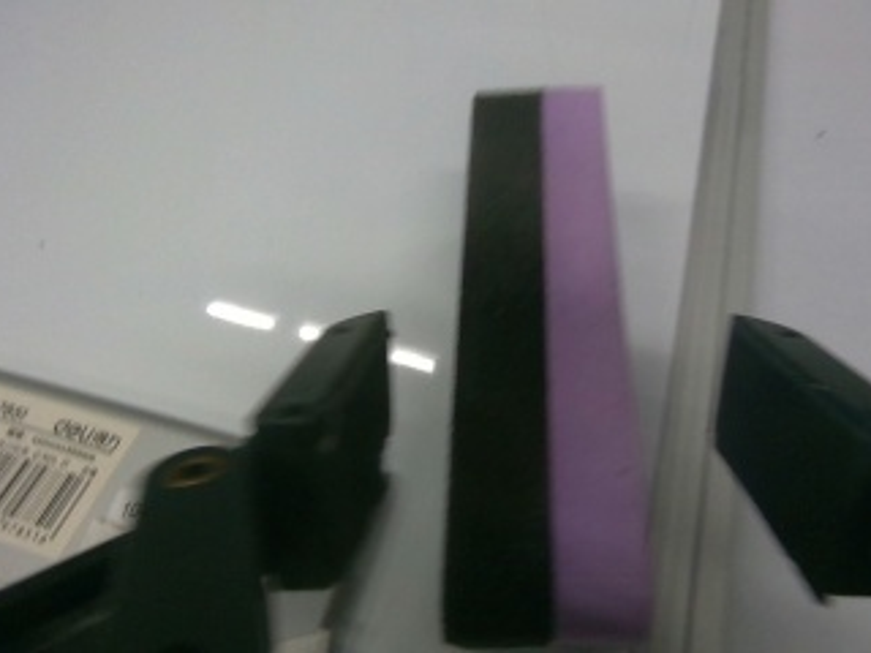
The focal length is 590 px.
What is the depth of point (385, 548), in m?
0.13
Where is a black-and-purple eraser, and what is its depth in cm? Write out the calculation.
Pixel: (548, 368)
Opposite edges: (458, 367), (630, 367)
Span in pixels = 630 - 458 = 172 px
Physical span: about 2.8 cm
Distance = focal length * physical span / span in pixels = 590 * 2.8 / 172 = 9.6 cm
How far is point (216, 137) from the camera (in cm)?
19.7
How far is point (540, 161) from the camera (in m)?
0.12
